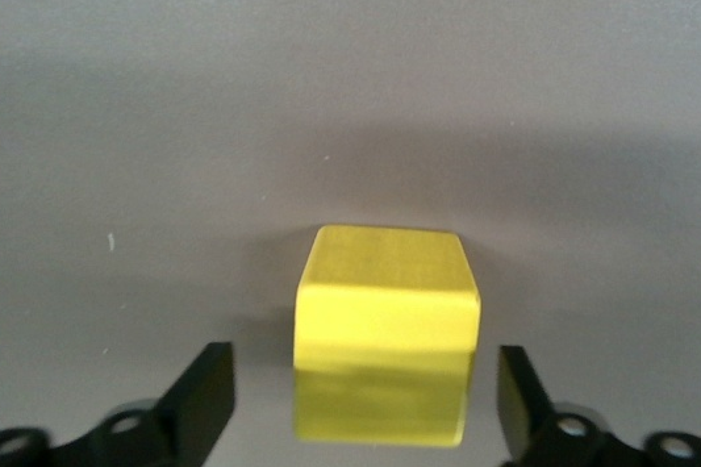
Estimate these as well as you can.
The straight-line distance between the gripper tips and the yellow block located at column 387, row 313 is 36 millimeters.
